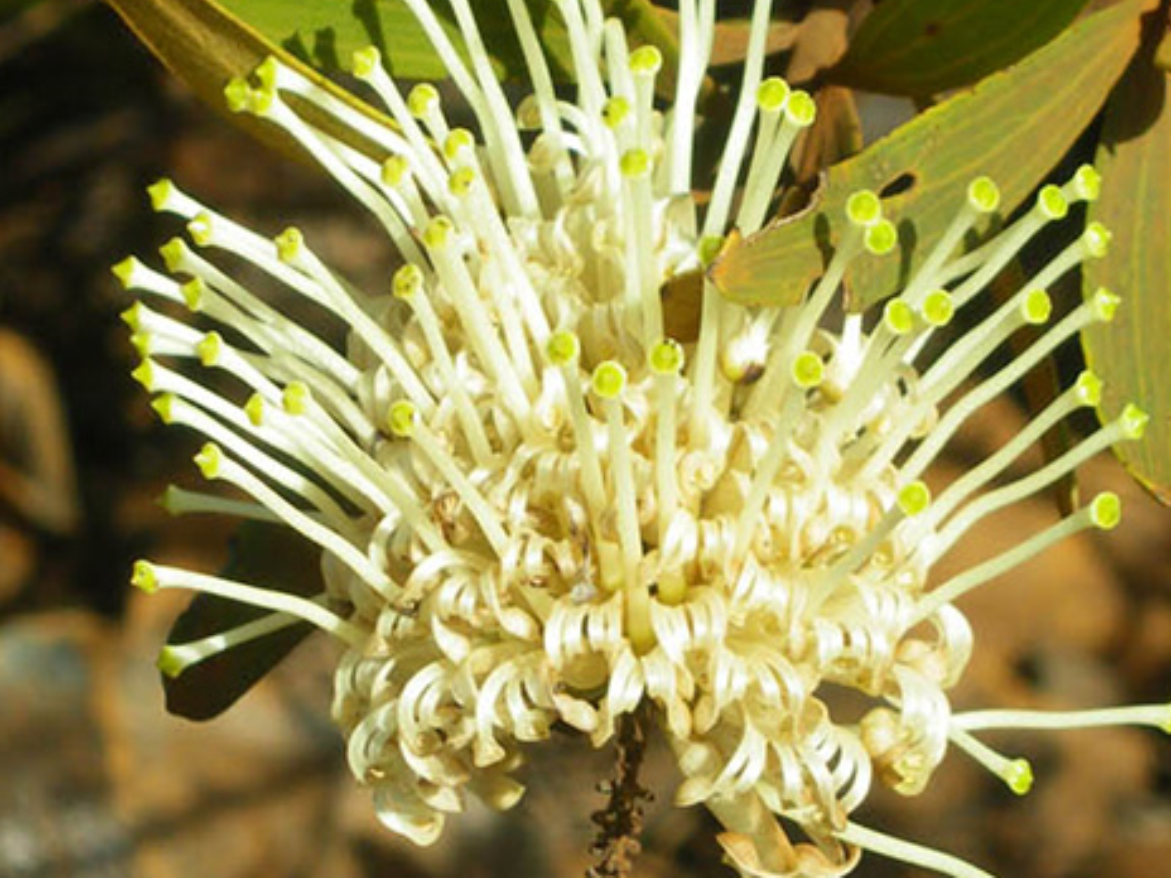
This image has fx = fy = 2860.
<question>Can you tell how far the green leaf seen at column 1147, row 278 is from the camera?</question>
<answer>24.0 cm</answer>
